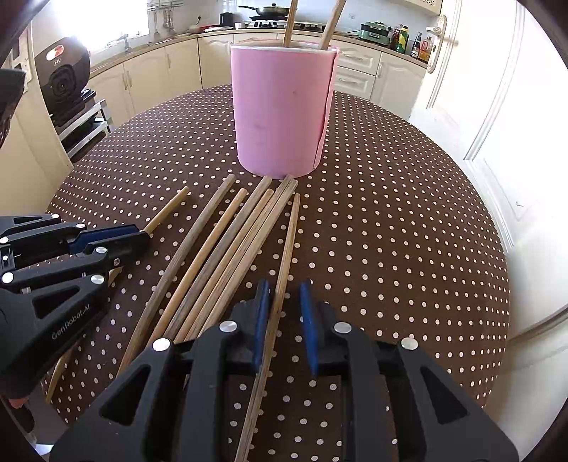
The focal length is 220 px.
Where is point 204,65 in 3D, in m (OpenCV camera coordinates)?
(-0.746, -1.559, 1.534)

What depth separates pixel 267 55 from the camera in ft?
0.325

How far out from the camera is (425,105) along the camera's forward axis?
52.5 cm

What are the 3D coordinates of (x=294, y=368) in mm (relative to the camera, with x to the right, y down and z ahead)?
(6, 72, 99)

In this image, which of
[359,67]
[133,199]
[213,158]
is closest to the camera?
[133,199]

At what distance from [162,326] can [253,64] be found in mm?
165

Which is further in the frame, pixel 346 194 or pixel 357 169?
pixel 357 169

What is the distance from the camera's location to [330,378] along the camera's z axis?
0.096 meters

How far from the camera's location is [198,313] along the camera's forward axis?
110 millimetres

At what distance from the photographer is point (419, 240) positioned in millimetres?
151

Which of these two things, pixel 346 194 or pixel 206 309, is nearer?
pixel 206 309

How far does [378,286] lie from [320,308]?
0.189 ft

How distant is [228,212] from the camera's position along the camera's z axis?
0.487 feet

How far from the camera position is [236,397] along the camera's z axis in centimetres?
8.8

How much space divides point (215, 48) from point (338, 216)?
210.3cm

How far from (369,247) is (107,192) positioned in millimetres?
242

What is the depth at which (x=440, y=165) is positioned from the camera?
0.725 ft
